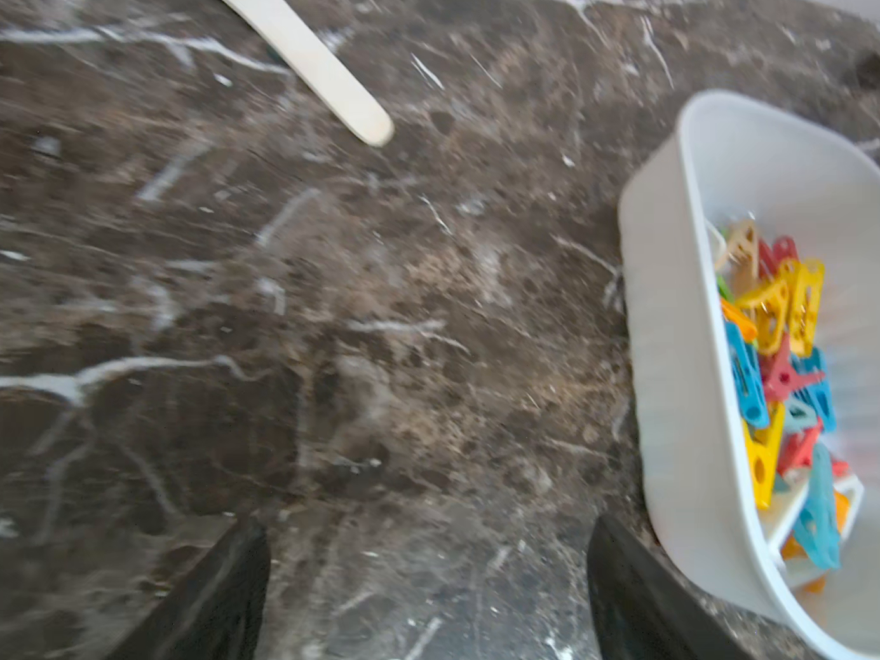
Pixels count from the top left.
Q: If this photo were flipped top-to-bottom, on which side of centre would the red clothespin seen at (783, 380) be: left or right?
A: right
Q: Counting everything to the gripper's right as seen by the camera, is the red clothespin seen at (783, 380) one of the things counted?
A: yes
